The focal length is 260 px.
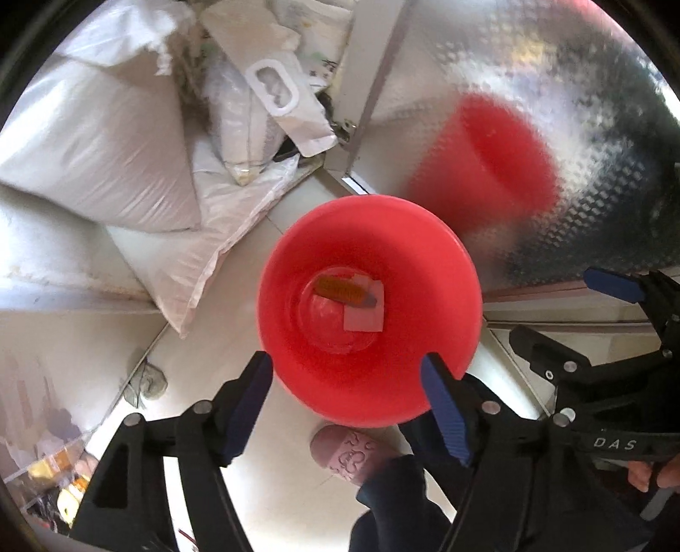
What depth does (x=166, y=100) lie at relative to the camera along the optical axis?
165mm

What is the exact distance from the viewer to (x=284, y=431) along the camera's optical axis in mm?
421

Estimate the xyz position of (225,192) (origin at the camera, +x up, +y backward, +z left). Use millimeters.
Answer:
(110, -311, 150)

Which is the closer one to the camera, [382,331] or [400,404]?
[400,404]

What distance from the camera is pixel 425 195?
314mm

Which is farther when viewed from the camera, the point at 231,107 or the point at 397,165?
the point at 397,165

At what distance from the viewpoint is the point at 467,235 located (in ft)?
1.01

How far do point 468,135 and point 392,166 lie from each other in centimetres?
13.1

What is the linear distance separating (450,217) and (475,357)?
1.095ft

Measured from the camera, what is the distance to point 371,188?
39.5 centimetres

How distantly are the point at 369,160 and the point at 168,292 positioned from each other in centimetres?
32.3

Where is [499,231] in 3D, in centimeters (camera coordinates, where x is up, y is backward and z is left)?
(5.2, -25.5, -18.0)

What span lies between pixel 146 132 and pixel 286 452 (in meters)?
0.54

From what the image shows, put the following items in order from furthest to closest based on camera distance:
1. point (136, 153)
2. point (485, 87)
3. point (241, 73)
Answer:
point (241, 73) > point (136, 153) > point (485, 87)

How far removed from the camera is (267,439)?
414 millimetres

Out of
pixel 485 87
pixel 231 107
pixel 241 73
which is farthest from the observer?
pixel 231 107

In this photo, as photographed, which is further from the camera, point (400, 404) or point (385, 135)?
point (385, 135)

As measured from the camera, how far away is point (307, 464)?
0.41 m

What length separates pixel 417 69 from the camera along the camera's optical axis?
16.8 centimetres

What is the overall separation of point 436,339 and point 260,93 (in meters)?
0.33

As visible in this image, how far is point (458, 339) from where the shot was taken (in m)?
0.23

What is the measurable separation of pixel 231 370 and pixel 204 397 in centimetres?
8.4

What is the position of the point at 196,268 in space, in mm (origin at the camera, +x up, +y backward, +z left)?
(11, -303, 185)
